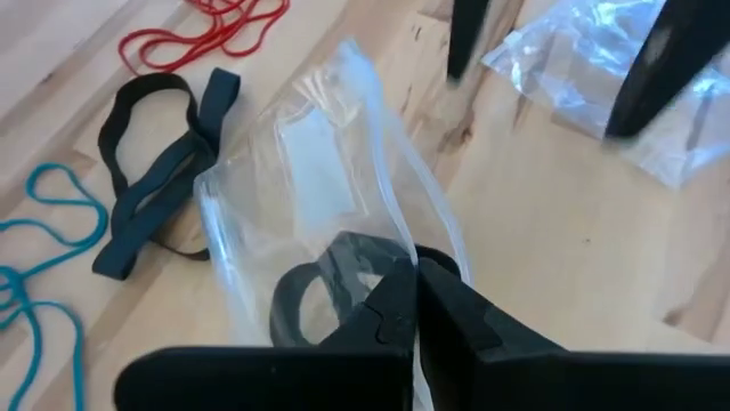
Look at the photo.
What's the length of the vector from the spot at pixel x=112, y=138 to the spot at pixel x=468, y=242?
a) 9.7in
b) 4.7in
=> a) 9.7in
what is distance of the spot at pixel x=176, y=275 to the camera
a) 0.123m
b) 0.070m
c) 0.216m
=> c) 0.216m
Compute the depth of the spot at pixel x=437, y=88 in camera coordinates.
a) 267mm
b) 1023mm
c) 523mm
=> a) 267mm
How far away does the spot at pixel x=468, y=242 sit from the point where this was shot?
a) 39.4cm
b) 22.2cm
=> b) 22.2cm
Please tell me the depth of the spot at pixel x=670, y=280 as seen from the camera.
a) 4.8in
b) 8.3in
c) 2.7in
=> b) 8.3in
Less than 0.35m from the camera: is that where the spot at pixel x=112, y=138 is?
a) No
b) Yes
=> b) Yes
